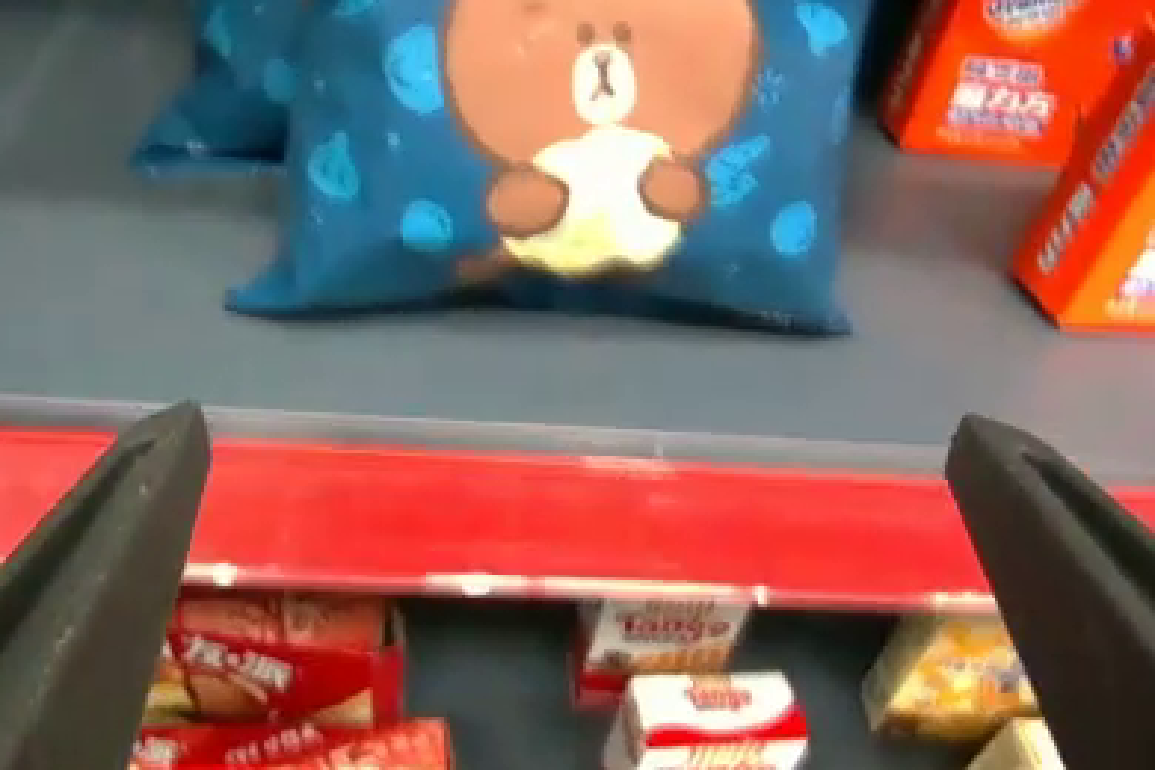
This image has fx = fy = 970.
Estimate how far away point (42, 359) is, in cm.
28.5
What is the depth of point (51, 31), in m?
0.45
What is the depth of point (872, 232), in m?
0.40
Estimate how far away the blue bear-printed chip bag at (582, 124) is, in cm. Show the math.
Actual size ≈ 16.5 cm
Edges: (291, 115), (845, 133)
Apparent size = √((845 − 291)² + (133 − 115)²) = 554 px
Distance from the camera = focal length × actual size / apparent size = 970 × 16.5 / 554 = 28.9 cm
